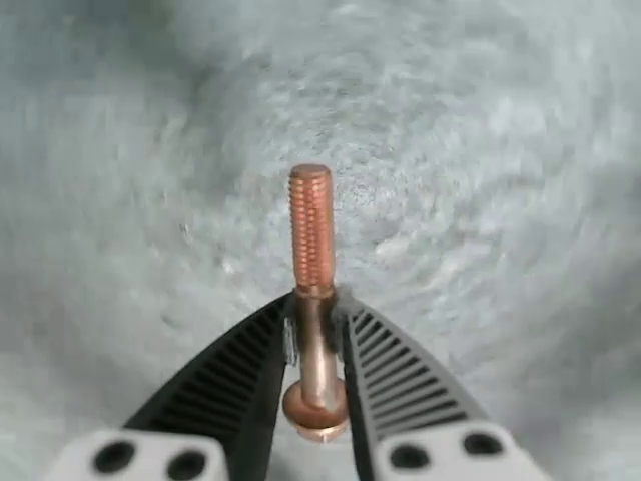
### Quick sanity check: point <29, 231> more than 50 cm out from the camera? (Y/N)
N.

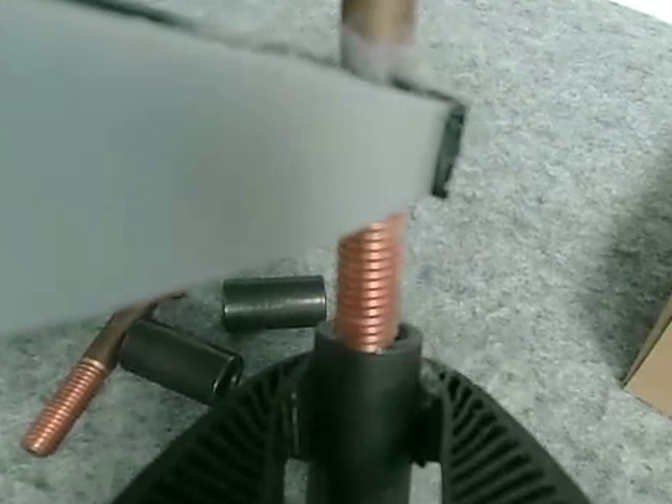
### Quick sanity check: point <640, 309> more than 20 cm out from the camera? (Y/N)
Y.

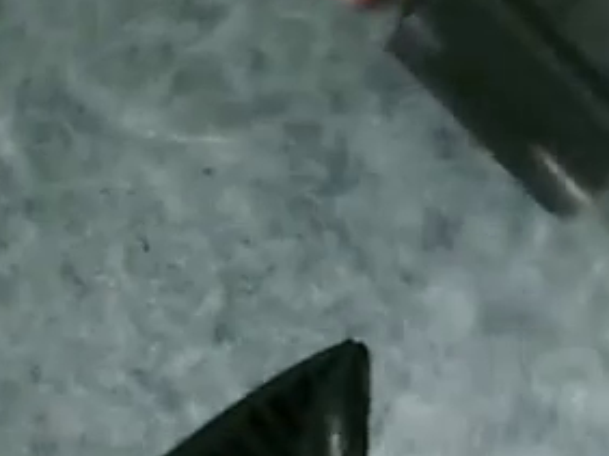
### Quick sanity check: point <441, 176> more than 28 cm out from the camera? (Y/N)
N.

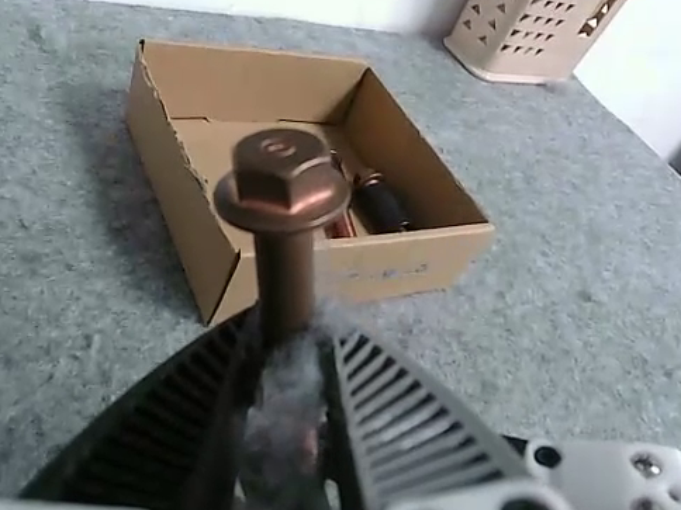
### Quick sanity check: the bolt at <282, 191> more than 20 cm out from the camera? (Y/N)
N.

